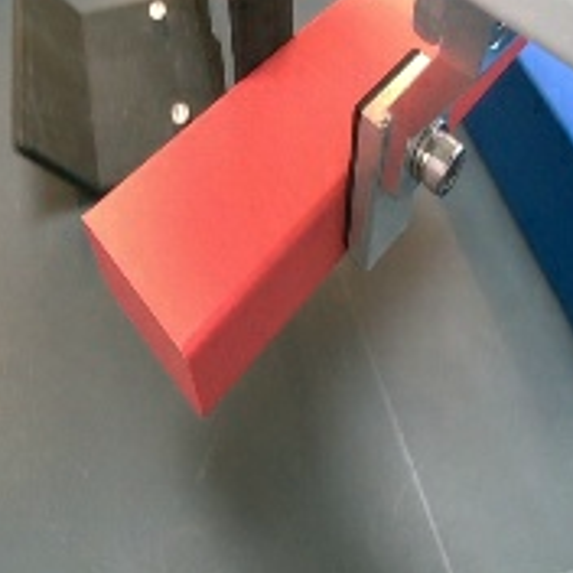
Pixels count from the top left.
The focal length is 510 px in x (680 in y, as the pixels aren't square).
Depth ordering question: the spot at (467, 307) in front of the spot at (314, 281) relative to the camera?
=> No
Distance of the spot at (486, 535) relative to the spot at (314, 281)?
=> Looks like 0.099 meters.
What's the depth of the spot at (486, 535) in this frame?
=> That's 0.182 meters.
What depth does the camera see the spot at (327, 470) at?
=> 0.193 meters or so.
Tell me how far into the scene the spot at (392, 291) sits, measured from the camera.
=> It's about 0.229 meters away.
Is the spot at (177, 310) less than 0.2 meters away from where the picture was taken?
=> Yes
